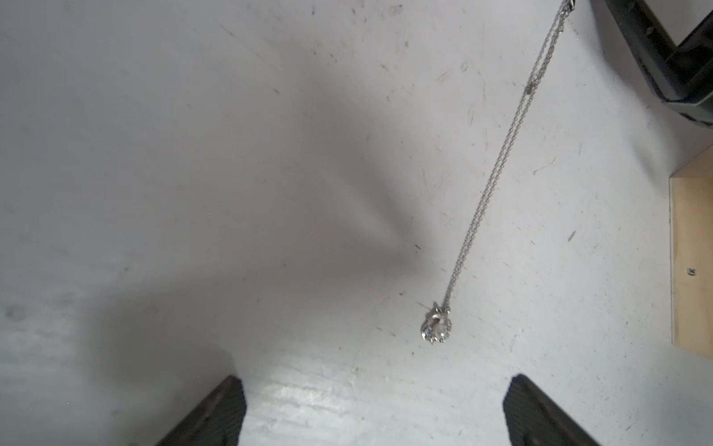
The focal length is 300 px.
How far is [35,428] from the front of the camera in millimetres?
81

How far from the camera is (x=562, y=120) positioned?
0.155 m

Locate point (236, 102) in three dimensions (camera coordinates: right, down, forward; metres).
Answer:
(-0.035, -0.033, 0.090)

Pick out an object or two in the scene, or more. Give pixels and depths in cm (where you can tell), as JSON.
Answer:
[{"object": "necklace", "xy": [497, 165]}, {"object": "pendant", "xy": [437, 327], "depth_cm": 13.3}]

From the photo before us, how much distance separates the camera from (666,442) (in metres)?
0.277

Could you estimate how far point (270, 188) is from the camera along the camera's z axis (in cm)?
9.7

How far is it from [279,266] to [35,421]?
0.068 meters

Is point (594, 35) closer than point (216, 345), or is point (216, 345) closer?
point (216, 345)

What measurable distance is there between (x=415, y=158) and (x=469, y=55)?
49 millimetres

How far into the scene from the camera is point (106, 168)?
8.0cm

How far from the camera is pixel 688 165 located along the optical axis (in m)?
0.224

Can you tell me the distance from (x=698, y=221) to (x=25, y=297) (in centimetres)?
36.5

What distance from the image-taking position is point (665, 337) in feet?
0.816

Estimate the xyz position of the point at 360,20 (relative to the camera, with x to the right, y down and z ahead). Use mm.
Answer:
(1, -65, 102)

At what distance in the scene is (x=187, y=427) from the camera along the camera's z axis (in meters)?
0.075

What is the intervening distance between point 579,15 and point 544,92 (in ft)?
0.158

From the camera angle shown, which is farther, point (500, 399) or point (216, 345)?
point (500, 399)

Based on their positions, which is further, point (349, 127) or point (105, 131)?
point (349, 127)
